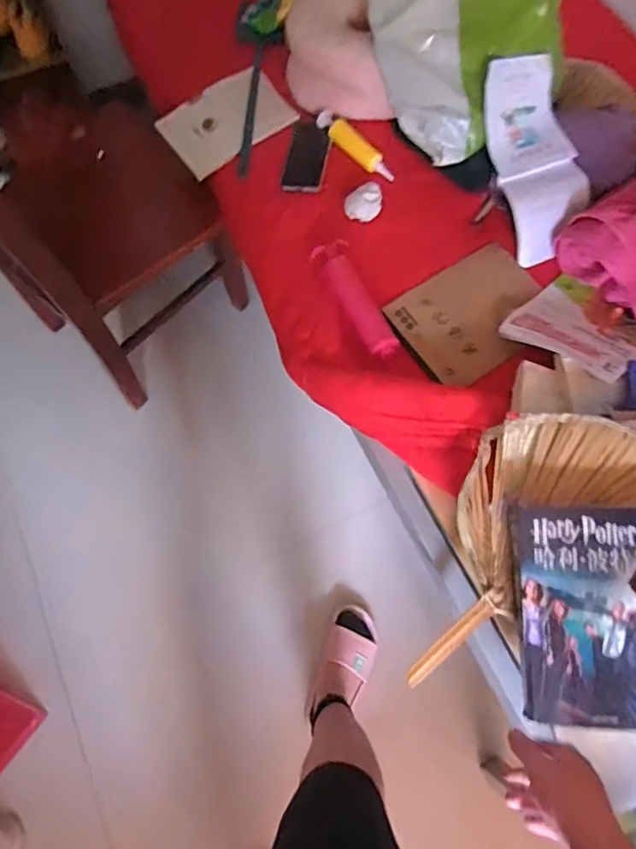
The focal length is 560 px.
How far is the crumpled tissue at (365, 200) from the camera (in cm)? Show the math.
Opposite edges: (366, 182), (366, 223)
Physical span across the view ~ 6.9 cm
Span in pixels = 223 - 182 = 41 px
Distance from the camera = focal length * physical span / span in pixels = 560 * 6.9 / 41 = 94.2 cm
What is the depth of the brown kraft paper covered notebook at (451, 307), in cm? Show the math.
Opposite edges: (413, 356), (529, 275)
Physical span across the view ~ 22.3 cm
Span in pixels = sqrt((529 - 413)**2 + (356 - 275)**2) = 141 px
Distance from the camera = focal length * physical span / span in pixels = 560 * 22.3 / 141 = 88.6 cm
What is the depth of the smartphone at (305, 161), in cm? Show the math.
Opposite edges: (314, 122), (297, 192)
Physical span across the view ~ 13.0 cm
Span in pixels = sqrt((314 - 297)**2 + (192 - 122)**2) = 72 px
Distance from the camera = focal length * physical span / span in pixels = 560 * 13.0 / 72 = 101.1 cm
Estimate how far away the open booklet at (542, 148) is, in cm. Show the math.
Opposite edges: (497, 59), (551, 260)
Physical span across the view ~ 33.3 cm
Span in pixels = sqrt((551 - 497)**2 + (260 - 59)**2) = 208 px
Distance from the camera = focal length * physical span / span in pixels = 560 * 33.3 / 208 = 89.7 cm
